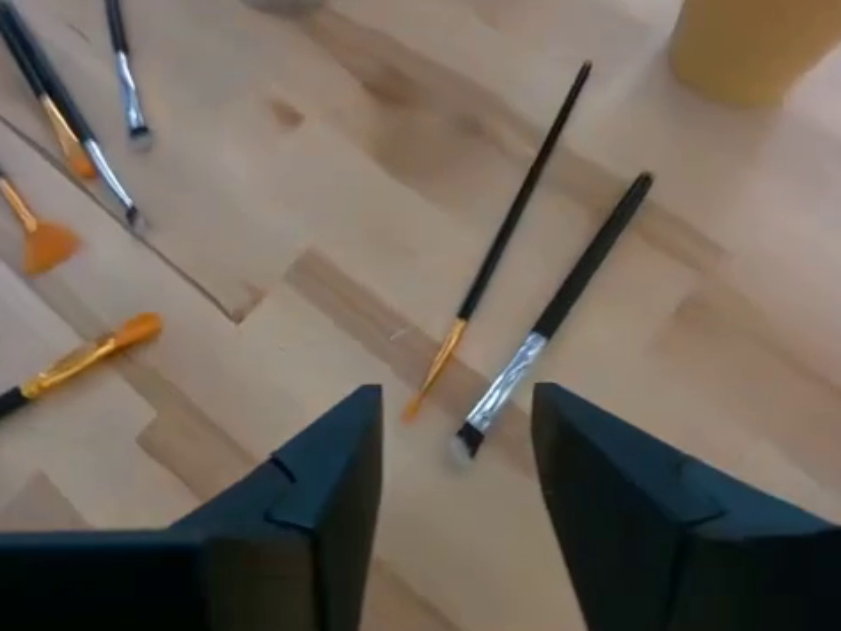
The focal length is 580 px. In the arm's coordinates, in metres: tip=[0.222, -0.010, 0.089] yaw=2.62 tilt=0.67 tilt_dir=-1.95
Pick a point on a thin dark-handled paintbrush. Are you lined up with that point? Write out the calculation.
Thin dark-handled paintbrush: at (472, 435)
Going straight down, the gripper lands at: (478, 452)
Gap right in the picture ≈ -0.001 m
Gap up in the picture ≈ 0.006 m
Picture right, in the arm's axes = (cos(yaw), sin(yaw)) = (cos(2.62), sin(2.62)) = (-0.867, 0.498)
Picture up, in the arm's axes = (-sin(yaw), cos(yaw)) = (-0.498, -0.867)
Move = gap right · picture right + gap up · picture up = -0.001 · (-0.867, 0.498) + 0.006 · (-0.498, -0.867) = (-0.002, -0.006) m
New position = tip + move = (0.222, -0.010) + (-0.002, -0.006) = (0.220, -0.016) m
Distance to move = √((-0.002)² + (-0.006)²) = 0.006 m
Lined up (within 0.02 m)? 0.006 < 0.02, so yes
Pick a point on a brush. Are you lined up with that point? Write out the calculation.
Brush: at (128, 89)
Going straight down, the gripper lands at: (478, 452)
Gap right in the picture ≈ -0.153 m
Gap up in the picture ≈ 0.161 m
Picture right, in the arm's axes = (cos(yaw), sin(yaw)) = (cos(2.62), sin(2.62)) = (-0.867, 0.498)
Picture up, in the arm's axes = (-sin(yaw), cos(yaw)) = (-0.498, -0.867)
Move = gap right · picture right + gap up · picture up = -0.153 · (-0.867, 0.498) + 0.161 · (-0.498, -0.867) = (0.052, -0.216) m
New position = tip + move = (0.222, -0.010) + (0.052, -0.216) = (0.274, -0.226) m
Distance to move = √(0.052² + (-0.216)²) = 0.222 m
Lined up (within 0.02 m)? 0.222 ≥ 0.02, so no
